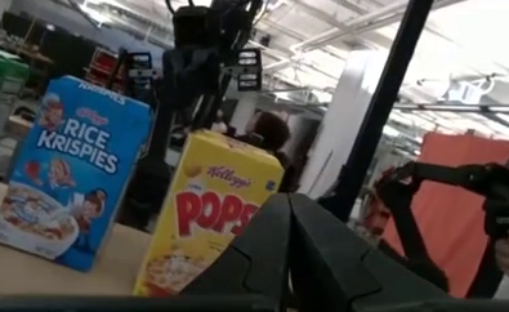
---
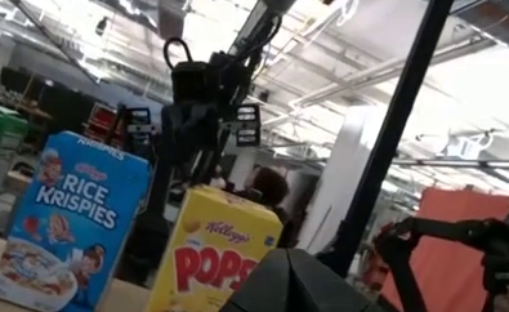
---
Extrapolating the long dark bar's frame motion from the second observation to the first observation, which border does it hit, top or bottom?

top

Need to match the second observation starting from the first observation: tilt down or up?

up

